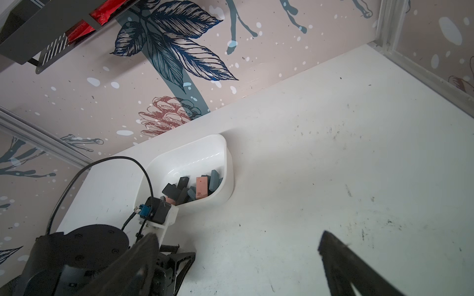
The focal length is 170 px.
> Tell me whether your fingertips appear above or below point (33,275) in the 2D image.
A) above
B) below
A
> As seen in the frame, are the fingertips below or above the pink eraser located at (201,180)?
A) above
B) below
B
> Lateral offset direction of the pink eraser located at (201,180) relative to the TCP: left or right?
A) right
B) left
B
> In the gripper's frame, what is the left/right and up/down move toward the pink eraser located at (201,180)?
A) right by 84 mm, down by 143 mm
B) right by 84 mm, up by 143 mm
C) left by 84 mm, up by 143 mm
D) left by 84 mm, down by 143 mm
D
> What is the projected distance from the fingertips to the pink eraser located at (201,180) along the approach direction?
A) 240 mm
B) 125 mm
A
